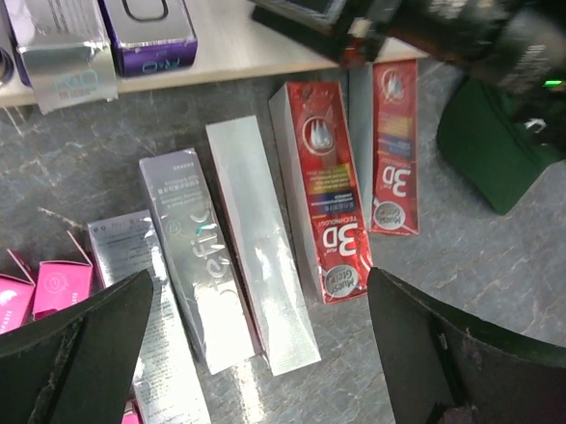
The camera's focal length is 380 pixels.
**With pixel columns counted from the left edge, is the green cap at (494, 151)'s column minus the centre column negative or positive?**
Positive

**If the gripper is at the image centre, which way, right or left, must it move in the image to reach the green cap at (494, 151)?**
Right

